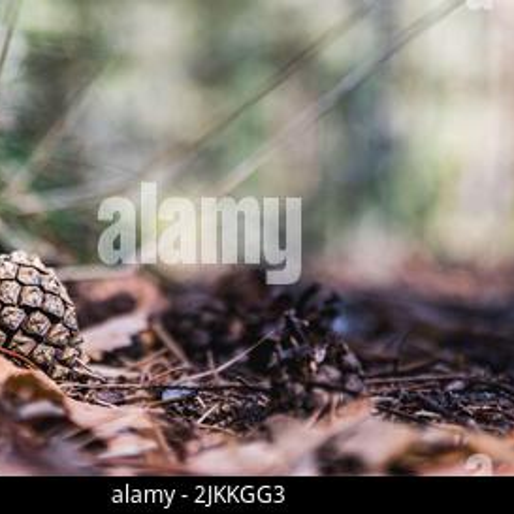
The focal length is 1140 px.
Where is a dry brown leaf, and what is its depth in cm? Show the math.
Pixel: (113, 334)
Edges: (85, 349), (145, 317)
Size in the image = √((145 − 85)² + (349 − 317)²) = 68 px
Actual size ≈ 2.7 cm
Distance = focal length × actual size ÷ size in the image = 1140 × 2.7 ÷ 68 = 45.3 cm
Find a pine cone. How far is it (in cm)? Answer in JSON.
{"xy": [25, 313], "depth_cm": 35.8}
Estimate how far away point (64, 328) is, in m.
0.363
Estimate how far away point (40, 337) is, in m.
0.358
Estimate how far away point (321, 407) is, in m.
0.316
